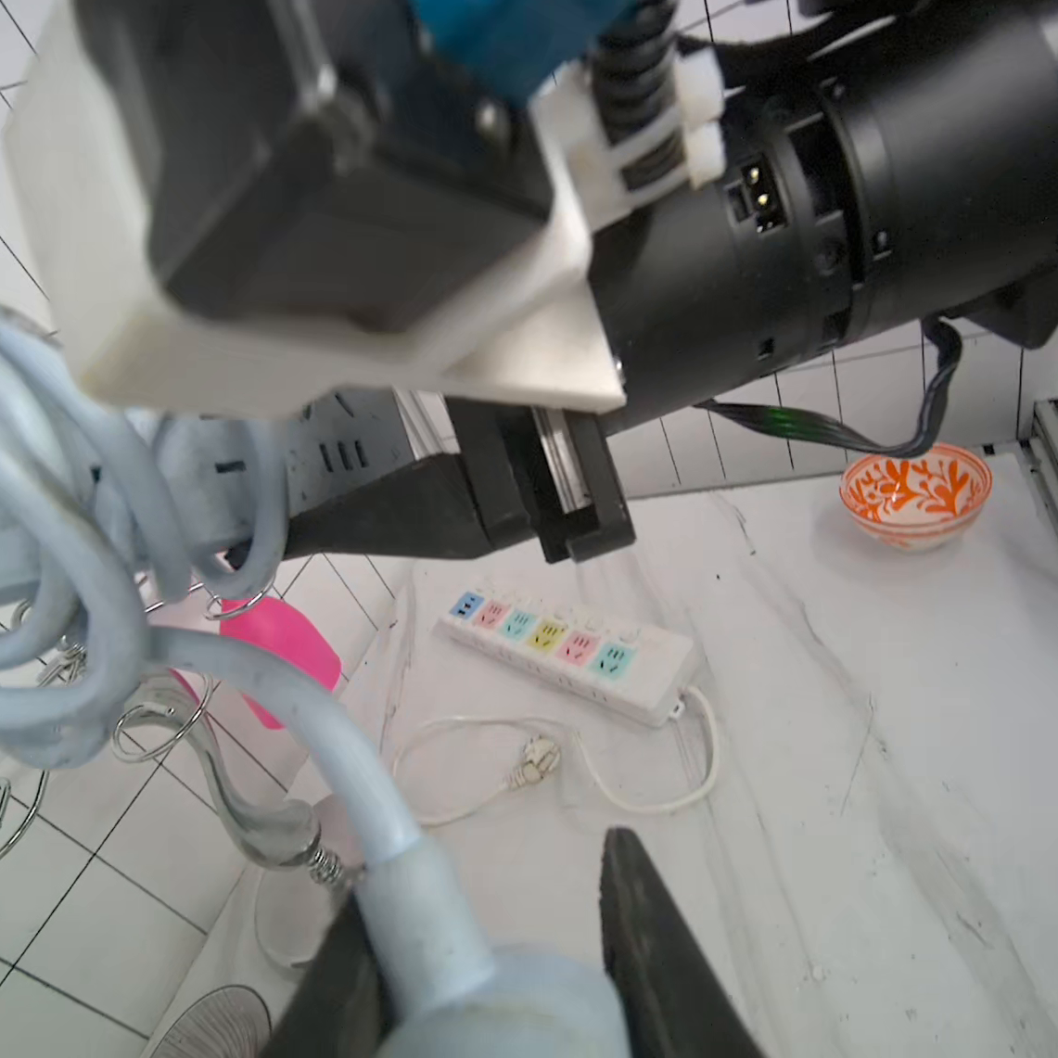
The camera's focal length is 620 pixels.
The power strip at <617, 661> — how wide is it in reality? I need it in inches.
3.2 inches

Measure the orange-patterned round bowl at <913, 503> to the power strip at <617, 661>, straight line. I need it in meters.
0.308 meters

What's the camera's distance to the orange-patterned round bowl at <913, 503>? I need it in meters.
0.580 meters

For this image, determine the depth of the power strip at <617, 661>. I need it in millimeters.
565 millimeters

